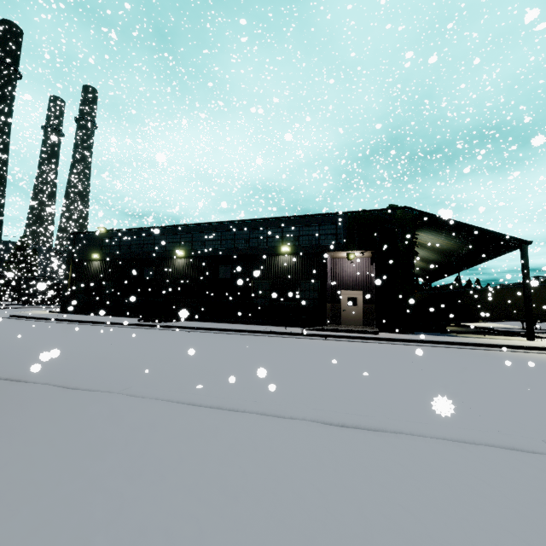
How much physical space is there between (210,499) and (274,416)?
1.59m

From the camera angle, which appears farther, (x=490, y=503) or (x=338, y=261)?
(x=338, y=261)

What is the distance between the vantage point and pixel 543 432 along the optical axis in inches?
155

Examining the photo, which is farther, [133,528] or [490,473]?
[490,473]

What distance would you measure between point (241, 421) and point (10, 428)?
2.48m

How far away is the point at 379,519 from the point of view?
6.03ft

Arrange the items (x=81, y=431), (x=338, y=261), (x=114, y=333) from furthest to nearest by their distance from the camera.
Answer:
1. (x=338, y=261)
2. (x=114, y=333)
3. (x=81, y=431)

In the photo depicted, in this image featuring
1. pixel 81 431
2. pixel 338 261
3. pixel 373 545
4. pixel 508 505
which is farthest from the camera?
pixel 338 261

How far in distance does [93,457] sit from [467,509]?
3.05m

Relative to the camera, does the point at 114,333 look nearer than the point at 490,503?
No

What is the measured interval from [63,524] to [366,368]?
24.3 feet

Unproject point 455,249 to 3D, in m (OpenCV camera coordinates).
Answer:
(13.81, -1.77, 20.61)

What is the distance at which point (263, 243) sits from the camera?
67.2ft

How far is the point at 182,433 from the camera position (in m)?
2.95

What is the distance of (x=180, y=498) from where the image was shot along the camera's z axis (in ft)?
6.49

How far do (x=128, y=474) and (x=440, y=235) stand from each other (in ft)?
71.5

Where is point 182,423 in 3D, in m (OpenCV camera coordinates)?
(-1.06, 1.77, 3.21)

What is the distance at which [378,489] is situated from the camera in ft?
7.03

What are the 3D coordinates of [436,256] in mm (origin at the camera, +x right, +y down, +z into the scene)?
(14615, -1488, 24422)

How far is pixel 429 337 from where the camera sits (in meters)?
14.9

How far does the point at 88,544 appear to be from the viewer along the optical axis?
158 cm

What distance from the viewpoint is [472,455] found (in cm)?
272

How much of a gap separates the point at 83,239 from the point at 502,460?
105 feet
